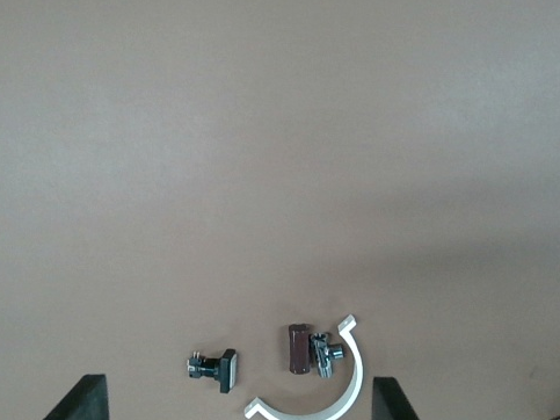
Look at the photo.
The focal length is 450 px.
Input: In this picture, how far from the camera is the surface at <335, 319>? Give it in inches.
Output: From the viewpoint of this photo, the surface at <335, 319> is 23.9 in away.
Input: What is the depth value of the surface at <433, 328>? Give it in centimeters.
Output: From the viewpoint of this photo, the surface at <433, 328> is 61.2 cm away.
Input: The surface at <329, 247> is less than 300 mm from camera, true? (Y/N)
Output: N
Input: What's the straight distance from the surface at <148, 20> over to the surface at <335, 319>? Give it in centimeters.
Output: The straight-line distance between the surface at <148, 20> and the surface at <335, 319> is 45.4 cm.
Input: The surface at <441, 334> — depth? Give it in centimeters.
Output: The estimated depth of the surface at <441, 334> from the camera is 61.3 cm.
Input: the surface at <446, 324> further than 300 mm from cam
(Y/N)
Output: Y
